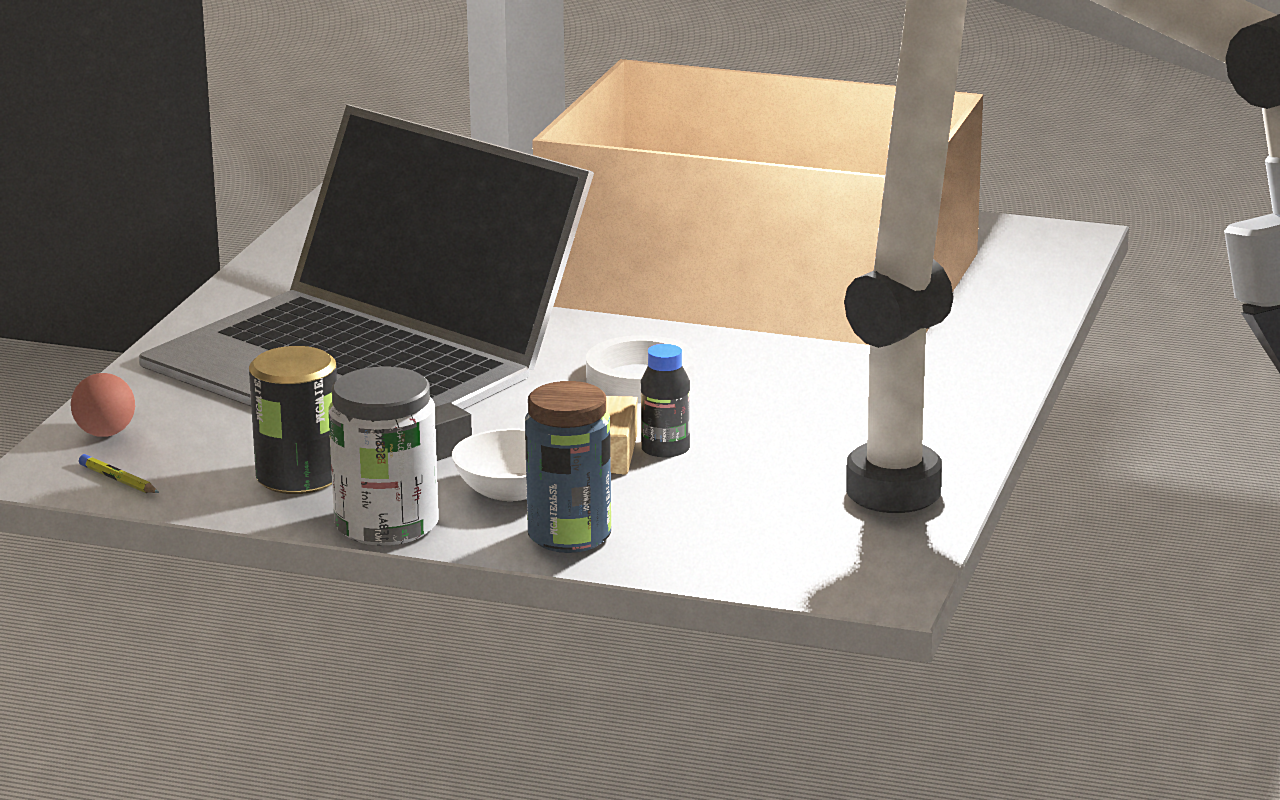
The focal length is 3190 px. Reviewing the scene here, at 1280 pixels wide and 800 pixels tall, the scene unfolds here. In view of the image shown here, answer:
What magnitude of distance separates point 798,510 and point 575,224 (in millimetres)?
407

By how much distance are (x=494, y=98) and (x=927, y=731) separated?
39.90 inches

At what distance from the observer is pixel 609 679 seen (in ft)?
12.133

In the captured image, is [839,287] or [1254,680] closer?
[839,287]

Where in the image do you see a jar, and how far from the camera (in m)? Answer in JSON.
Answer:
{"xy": [383, 456], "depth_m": 2.601}

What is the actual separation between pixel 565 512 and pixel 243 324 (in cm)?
56.5

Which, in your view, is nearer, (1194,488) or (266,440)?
(266,440)

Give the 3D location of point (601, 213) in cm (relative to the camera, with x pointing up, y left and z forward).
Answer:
(17.9, 3.7, 305.3)

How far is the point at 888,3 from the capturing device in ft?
20.025

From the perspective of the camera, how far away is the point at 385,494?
2615 mm

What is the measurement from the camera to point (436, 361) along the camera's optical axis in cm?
295.8

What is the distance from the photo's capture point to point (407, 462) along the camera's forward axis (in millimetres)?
2610

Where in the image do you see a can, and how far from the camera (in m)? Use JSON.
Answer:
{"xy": [292, 418], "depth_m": 2.698}

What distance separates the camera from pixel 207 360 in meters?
2.966

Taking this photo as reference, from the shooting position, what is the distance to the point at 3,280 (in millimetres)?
4595

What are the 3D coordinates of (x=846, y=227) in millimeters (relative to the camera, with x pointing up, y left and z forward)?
(161, -193, 2976)

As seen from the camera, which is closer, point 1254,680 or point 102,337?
point 1254,680

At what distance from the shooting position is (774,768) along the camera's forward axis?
351.2 centimetres

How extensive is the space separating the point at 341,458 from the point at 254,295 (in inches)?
22.18
